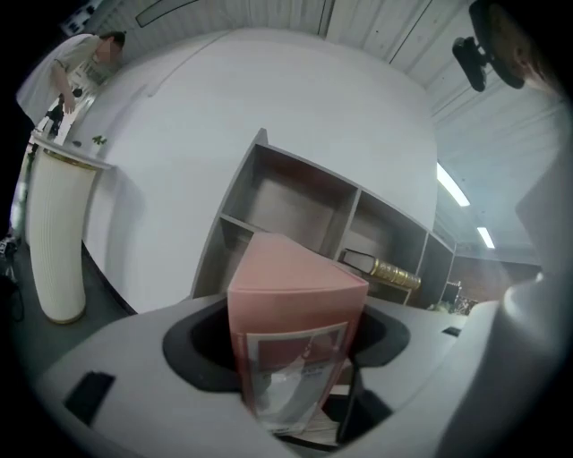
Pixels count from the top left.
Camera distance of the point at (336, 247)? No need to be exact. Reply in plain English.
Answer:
Roughly 13 inches.
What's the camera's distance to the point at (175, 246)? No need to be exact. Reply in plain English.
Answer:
17 inches from the camera.
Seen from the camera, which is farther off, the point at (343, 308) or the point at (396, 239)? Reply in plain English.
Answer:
The farther one is the point at (396, 239).
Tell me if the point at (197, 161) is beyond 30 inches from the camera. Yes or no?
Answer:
no
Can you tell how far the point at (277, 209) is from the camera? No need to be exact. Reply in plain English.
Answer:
It's roughly 18 inches from the lens.
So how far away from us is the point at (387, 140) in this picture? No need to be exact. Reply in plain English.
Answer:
The depth is 19 inches.
